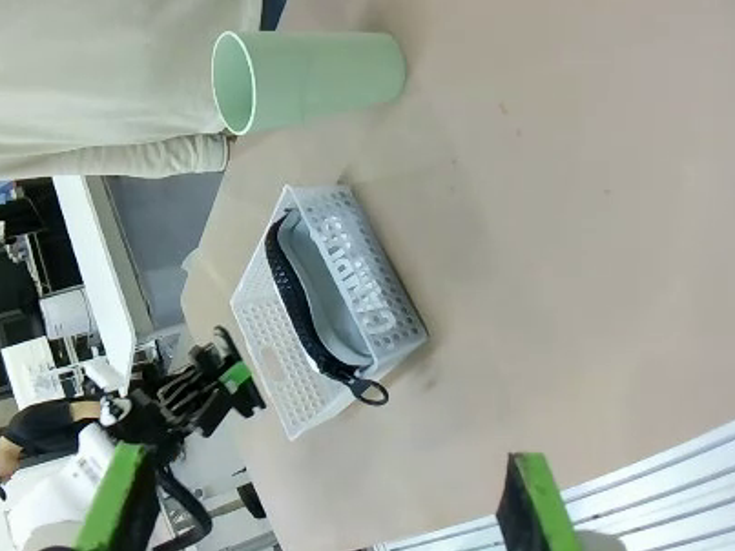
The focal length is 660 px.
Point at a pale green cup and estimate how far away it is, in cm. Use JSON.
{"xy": [276, 79], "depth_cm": 47.1}
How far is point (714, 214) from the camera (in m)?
0.343
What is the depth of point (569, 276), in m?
0.450
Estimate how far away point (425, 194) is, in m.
0.569
